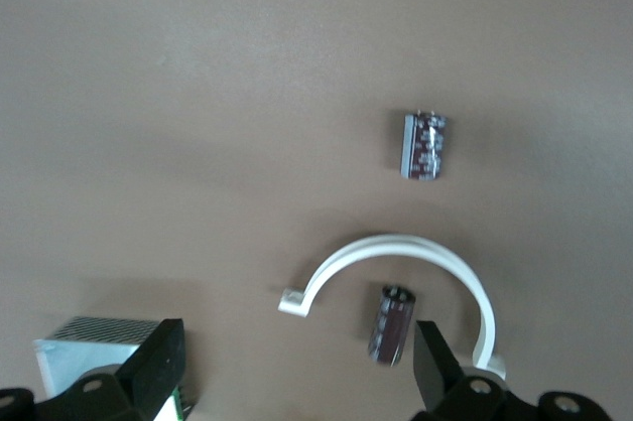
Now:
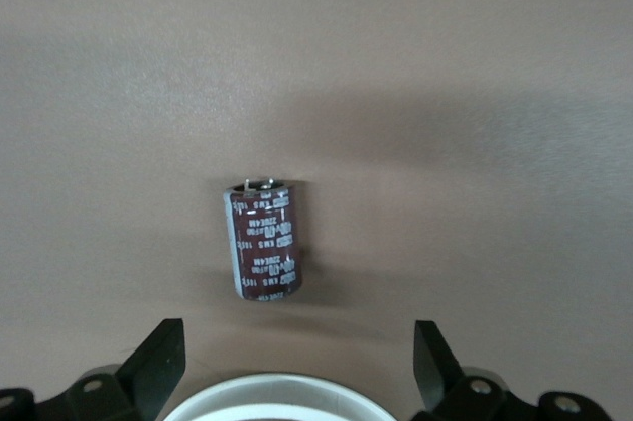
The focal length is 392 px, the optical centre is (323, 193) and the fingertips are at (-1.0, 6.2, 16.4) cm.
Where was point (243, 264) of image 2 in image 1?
[413, 157]
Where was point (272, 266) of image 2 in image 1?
[430, 159]
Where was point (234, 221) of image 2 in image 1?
[413, 130]
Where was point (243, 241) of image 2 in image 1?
[417, 143]
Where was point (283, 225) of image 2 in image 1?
[440, 138]
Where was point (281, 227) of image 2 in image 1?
[439, 138]
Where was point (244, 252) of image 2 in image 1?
[416, 150]
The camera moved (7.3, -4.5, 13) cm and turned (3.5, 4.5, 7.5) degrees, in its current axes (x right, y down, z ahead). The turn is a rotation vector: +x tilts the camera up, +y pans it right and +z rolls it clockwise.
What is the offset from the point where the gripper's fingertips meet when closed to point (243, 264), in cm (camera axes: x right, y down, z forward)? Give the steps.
Match in image 1: (413, 157)
Lens distortion: small
Without the rotation = (413, 157) rotated by (-3.5, -4.5, -7.5) degrees = (377, 172)
Parallax in x = 377 - 243 = 134 px
Pixels from centre = 377 - 323 = 54 px
Depth = (focal length * move right - pixels from centre * move ahead) / parallax = (392 * 7.3 - 54 * 13) / 134 = (2861.6 - 702) / 134 = 2159.6 / 134 = 16.1 cm
Right of the camera = (x - centre x) * depth / focal length = (243 - 323) * 16.1 / 392 = -3.3 cm
Down from the camera = (y - centre y) * depth / focal length = (264 - 193) * 16.1 / 392 = 2.9 cm
Offset = (right, down, depth) - fingertips = (-3.3, 2.9, 16.1) - (-1.0, 6.2, 16.4) = (-2.3, -3.3, -0.3) cm
Would the fingertips close on that exact spot? no
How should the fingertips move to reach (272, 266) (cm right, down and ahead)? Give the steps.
Match in image 1: (430, 159)
Lens distortion: small
Without the rotation = (430, 159) rotated by (-3.5, -4.5, -7.5) degrees = (394, 172)
Parallax in x = 394 - 272 = 122 px
Pixels from centre = 394 - 323 = 71 px
Depth = (focal length * move right - pixels from centre * move ahead) / parallax = (392 * 7.3 - 71 * 13) / 122 = (2861.6 - 923) / 122 = 1938.6 / 122 = 15.9 cm
Right of the camera = (x - centre x) * depth / focal length = (272 - 323) * 15.9 / 392 = -2.1 cm
Down from the camera = (y - centre y) * depth / focal length = (266 - 193) * 15.9 / 392 = 3.0 cm
Offset = (right, down, depth) - fingertips = (-2.1, 3.0, 15.9) - (-1.0, 6.2, 16.4) = (-1.1, -3.2, -0.5) cm
Would the fingertips close on that exact spot? no
